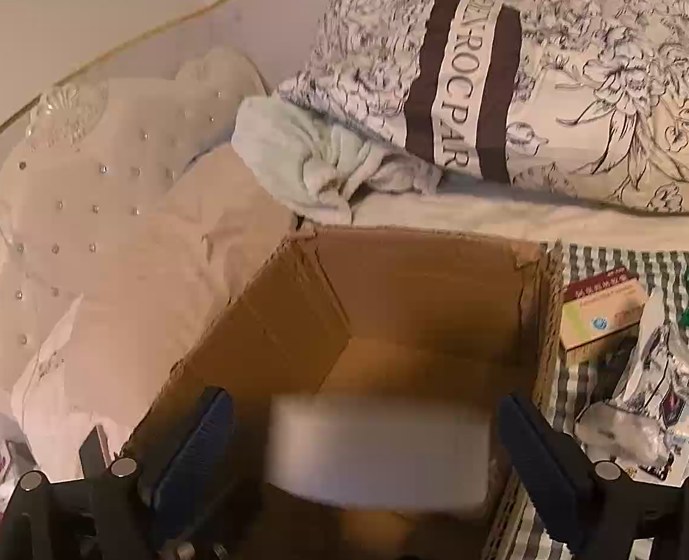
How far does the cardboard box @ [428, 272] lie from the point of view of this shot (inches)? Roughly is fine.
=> 11 in
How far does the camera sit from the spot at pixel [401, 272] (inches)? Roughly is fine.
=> 12 in
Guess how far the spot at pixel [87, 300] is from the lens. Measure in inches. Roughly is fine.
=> 19 in
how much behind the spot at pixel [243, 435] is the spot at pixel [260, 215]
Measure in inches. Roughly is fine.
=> 11 in
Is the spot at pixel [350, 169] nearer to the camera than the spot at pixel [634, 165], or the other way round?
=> the spot at pixel [634, 165]
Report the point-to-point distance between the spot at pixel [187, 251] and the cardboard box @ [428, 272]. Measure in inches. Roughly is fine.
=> 14 in
